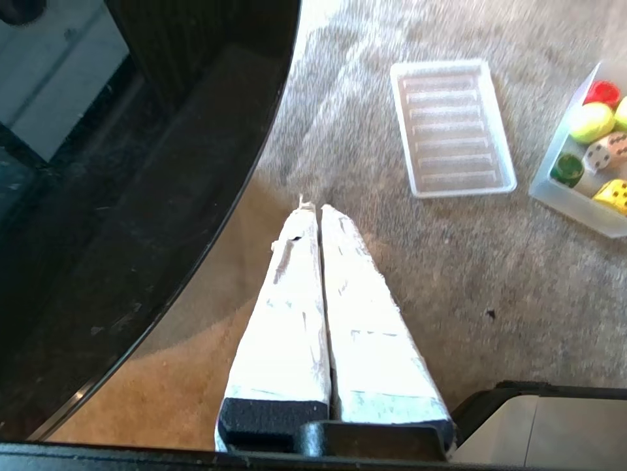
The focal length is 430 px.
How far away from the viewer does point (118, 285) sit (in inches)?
10.15

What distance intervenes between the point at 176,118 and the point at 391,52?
691 mm

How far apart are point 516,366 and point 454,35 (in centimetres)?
64.8

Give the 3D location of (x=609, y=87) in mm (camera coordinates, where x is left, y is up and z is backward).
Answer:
(-535, 270, -821)

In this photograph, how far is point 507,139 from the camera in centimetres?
83.4

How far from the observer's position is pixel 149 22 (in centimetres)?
32.2

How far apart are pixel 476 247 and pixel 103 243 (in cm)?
65.2

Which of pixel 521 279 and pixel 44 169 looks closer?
pixel 44 169

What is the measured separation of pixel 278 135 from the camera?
31.38 inches

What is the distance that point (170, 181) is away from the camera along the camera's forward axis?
281 mm

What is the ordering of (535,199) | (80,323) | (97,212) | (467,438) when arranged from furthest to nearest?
(535,199)
(467,438)
(97,212)
(80,323)

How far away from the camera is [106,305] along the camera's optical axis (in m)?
0.253

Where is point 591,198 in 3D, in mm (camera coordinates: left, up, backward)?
(-495, 66, -801)

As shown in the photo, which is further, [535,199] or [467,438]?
[535,199]

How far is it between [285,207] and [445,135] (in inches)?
13.07

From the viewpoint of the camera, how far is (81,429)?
24.64 inches

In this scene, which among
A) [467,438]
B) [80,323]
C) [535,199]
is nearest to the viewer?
[80,323]

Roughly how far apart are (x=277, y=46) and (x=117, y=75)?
0.400 ft

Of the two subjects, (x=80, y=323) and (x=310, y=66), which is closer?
(x=80, y=323)

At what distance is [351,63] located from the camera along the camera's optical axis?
2.818ft

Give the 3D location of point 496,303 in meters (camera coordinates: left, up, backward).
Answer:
(-0.305, -0.114, -0.739)

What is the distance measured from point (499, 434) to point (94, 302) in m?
0.402

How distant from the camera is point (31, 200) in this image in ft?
0.893
